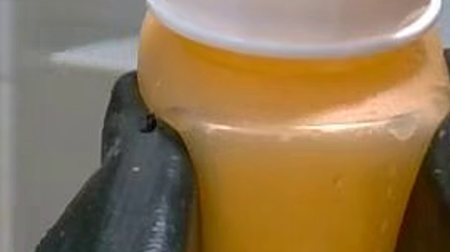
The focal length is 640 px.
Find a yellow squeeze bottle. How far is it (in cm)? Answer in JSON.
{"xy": [292, 53], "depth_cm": 6.4}
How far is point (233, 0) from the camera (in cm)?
6.4
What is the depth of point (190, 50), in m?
0.07
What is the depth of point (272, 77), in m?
0.07
